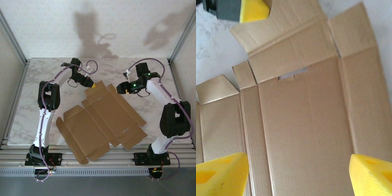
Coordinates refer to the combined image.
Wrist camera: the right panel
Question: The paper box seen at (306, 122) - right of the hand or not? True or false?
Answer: true

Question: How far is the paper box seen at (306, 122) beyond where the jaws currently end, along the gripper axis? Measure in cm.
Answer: around 14.1 centimetres

